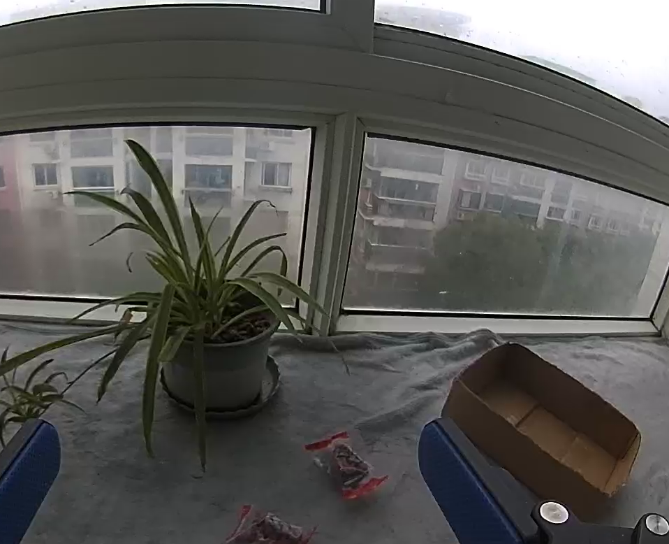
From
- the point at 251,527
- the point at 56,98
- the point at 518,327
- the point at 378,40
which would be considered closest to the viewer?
the point at 251,527

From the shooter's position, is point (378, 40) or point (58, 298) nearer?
point (378, 40)

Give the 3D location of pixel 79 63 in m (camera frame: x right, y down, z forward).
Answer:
(-0.283, -0.253, 0.397)

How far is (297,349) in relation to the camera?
60.9 cm

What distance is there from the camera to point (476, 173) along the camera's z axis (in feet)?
2.05

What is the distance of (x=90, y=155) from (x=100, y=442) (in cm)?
38.1

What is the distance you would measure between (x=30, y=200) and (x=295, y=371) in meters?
0.47

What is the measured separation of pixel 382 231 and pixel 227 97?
0.979 feet

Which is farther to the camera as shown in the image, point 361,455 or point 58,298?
point 58,298

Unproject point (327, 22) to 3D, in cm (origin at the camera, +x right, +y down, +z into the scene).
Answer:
(0.6, -29.1, 44.7)

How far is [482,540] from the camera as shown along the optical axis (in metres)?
0.08

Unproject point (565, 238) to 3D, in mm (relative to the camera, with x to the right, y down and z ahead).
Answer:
(431, -65, 711)

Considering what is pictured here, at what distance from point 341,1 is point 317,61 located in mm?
86

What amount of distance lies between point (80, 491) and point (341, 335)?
0.42 metres

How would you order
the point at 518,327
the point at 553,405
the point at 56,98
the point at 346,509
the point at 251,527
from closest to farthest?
1. the point at 251,527
2. the point at 346,509
3. the point at 56,98
4. the point at 553,405
5. the point at 518,327

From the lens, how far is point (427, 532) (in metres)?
0.36

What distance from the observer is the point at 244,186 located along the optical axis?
1.872 ft

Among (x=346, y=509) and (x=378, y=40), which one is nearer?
(x=346, y=509)

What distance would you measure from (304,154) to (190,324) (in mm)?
280

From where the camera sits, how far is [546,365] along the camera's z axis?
55.9 cm

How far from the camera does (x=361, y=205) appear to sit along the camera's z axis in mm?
615

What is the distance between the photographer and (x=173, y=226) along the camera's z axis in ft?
1.36

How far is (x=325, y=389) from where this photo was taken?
1.772 ft
